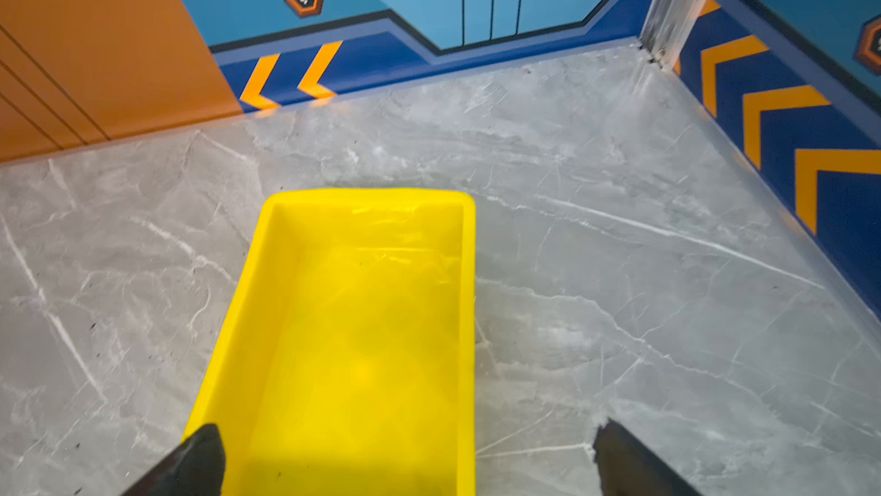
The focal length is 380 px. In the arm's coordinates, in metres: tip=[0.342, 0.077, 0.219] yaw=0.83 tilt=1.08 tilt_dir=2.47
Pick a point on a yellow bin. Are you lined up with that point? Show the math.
Yellow bin: at (360, 338)
Spot straight below the gripper: (453, 489)
Error right in the image ~ -0.072 m
Error up in the image ~ 0.101 m
Image right, in the arm's axes = (cos(yaw), sin(yaw)) = (cos(0.83), sin(0.83)) = (0.675, 0.738)
Image up, in the arm's axes = (-sin(yaw), cos(yaw)) = (-0.738, 0.675)
Move = error right * image right + error up * image up = -0.072 * (0.675, 0.738) + 0.101 * (-0.738, 0.675) = (-0.123, 0.015) m
New position = tip + move = (0.342, 0.077) + (-0.123, 0.015) = (0.219, 0.092) m
Distance to move = sqrt((-0.123)**2 + 0.015**2) = 0.124 m
Lined up (within 0.02 m)? 0.124 >= 0.02, so no
